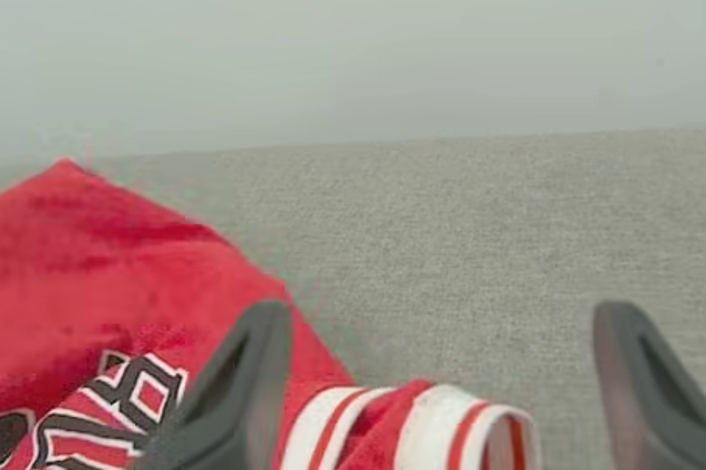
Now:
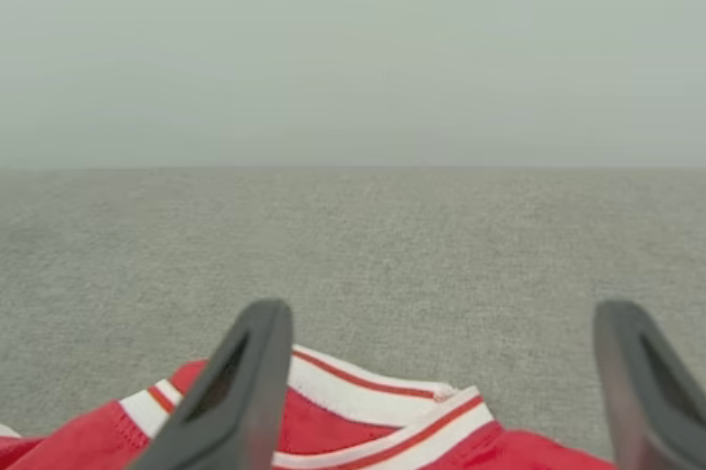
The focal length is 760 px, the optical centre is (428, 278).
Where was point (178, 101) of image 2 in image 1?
[169, 86]
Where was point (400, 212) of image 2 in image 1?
[399, 188]
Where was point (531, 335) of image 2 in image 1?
[543, 315]
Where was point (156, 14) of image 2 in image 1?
out of view
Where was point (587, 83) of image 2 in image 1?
[597, 42]
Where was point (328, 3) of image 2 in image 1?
out of view
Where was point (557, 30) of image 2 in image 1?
out of view
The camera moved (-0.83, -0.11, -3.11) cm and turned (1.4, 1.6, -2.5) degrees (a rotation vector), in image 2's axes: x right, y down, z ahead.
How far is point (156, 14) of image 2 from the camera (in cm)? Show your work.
In image 1: out of view, so can't triangulate
Estimated depth ≈ 61.9 cm
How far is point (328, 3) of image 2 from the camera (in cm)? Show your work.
In image 1: out of view, so can't triangulate
Estimated depth ≈ 58.6 cm
